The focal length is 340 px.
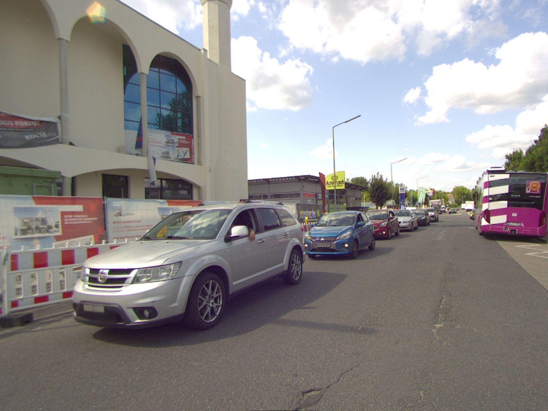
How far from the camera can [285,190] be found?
3569 centimetres

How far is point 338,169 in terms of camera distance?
33.4 metres

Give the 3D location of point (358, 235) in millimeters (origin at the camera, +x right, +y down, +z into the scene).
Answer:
(2856, 979, 11242)

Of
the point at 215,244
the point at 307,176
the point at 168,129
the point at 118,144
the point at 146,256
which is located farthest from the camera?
the point at 307,176

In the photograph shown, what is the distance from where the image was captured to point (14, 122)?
13271 mm

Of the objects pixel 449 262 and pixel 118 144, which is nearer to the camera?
pixel 449 262

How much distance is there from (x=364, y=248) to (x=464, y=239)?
5.23 meters

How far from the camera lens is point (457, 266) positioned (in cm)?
814

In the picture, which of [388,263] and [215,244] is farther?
[388,263]

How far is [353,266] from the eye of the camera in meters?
8.33

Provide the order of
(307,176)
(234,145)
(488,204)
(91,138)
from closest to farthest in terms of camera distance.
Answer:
(488,204), (91,138), (234,145), (307,176)

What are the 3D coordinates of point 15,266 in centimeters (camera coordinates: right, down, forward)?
(-415, 94, 556)

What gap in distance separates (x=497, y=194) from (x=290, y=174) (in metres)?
20.8

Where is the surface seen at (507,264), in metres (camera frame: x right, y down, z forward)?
(5.93, 1.45, 8.38)

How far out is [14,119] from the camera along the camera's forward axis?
43.7 feet

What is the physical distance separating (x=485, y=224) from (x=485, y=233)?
208 cm

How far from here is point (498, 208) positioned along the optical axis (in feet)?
50.1

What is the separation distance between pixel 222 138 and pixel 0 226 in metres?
18.8

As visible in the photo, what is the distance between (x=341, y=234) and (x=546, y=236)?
10818 mm

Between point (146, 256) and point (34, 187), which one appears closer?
point (146, 256)

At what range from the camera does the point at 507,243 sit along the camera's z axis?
13.0 meters

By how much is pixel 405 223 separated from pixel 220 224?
19086 mm

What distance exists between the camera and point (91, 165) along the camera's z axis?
15.7m
